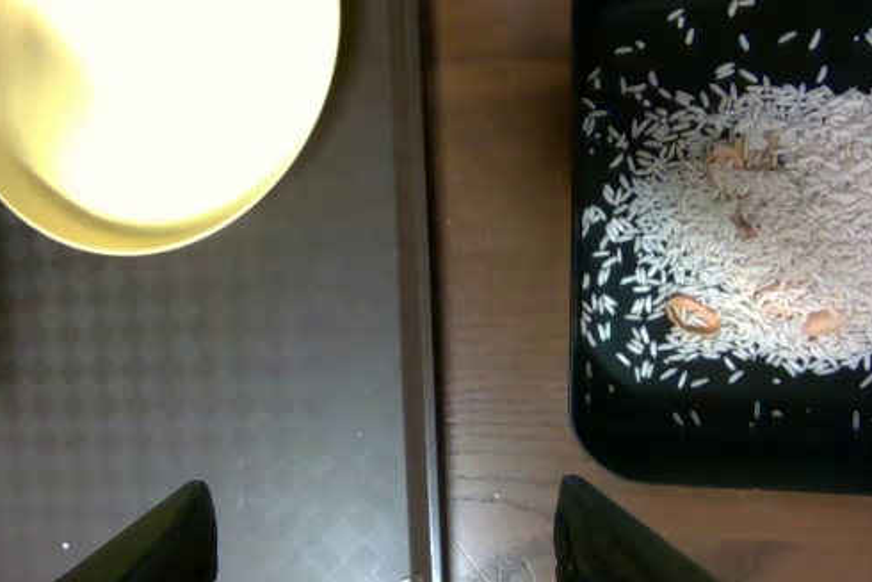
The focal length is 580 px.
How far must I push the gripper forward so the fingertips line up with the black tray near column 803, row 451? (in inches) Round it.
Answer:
~4 in
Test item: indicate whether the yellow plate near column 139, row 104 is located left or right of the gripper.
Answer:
left
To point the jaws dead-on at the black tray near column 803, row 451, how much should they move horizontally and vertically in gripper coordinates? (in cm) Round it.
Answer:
16 cm to the right, 6 cm down
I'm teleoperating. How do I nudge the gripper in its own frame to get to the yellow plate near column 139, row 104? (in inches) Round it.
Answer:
4 in to the left, 2 in up, 8 in forward
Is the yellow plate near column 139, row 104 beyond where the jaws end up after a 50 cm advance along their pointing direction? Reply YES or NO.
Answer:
NO
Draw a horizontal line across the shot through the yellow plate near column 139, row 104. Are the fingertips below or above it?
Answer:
below
